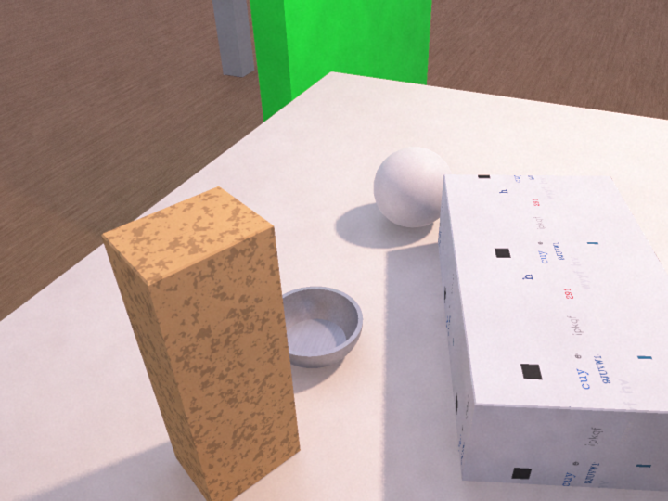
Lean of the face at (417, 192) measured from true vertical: 25°
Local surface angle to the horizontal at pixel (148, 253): 0°
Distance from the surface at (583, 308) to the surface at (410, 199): 7.2 inches
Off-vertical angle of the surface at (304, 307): 29°
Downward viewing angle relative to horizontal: 37°
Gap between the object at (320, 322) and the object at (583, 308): 2.4 inches
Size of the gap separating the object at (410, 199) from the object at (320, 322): 4.2 inches
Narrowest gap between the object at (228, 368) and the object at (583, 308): 3.7 inches
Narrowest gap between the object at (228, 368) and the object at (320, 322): 1.1 inches
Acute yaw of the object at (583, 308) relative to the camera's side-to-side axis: 85°
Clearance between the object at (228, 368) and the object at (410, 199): 8.0 inches
